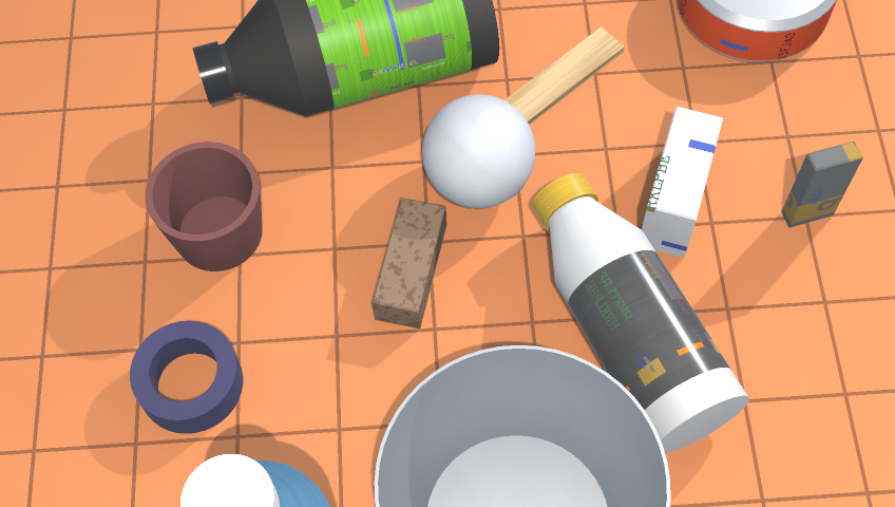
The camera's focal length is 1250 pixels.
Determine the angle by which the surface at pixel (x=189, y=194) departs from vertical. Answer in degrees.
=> 7°
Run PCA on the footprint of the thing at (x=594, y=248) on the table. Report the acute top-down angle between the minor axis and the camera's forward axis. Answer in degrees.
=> 64°
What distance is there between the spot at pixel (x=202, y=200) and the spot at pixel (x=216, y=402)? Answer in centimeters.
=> 12 centimetres
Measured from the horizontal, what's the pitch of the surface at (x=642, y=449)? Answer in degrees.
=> 78°
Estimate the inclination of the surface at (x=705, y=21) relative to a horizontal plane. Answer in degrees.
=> 90°
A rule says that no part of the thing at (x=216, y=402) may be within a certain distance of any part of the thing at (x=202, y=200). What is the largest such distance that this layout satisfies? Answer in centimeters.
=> 3 centimetres
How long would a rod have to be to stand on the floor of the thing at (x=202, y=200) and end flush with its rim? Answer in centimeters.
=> 4 centimetres
